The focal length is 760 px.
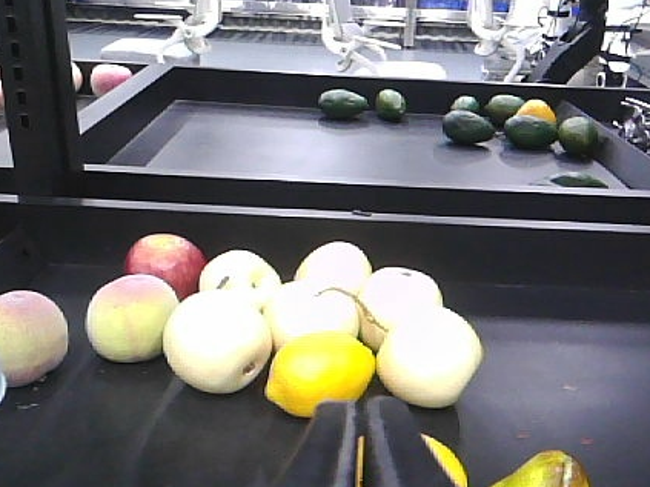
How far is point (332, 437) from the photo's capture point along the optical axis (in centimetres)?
10.0

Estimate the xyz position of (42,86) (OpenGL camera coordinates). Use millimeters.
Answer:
(-296, 164, -820)

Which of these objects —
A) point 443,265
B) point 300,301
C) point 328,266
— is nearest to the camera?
point 300,301

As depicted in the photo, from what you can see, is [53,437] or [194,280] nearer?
[53,437]

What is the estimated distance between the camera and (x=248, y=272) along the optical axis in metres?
0.689

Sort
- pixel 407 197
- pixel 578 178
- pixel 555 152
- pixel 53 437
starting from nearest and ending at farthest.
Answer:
1. pixel 53 437
2. pixel 407 197
3. pixel 578 178
4. pixel 555 152

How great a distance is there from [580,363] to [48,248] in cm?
56.9

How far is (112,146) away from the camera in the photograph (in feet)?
3.883

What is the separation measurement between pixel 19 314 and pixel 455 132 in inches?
36.29

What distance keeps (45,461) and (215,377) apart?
0.133m

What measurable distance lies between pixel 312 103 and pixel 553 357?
1000 millimetres

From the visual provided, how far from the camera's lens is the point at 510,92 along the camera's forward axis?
1564mm

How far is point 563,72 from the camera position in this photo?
2432 millimetres

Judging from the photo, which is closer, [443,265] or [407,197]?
[443,265]

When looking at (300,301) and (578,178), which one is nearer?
(300,301)

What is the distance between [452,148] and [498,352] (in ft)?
2.307

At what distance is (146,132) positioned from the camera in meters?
1.331

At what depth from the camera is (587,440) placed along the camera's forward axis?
575mm

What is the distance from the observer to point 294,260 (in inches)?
32.93

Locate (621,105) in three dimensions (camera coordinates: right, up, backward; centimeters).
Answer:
(60.7, 28.4, -155.0)

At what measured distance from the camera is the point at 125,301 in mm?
646

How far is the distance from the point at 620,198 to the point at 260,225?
1.423ft

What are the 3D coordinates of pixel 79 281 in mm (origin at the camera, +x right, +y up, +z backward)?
(-259, -41, -816)
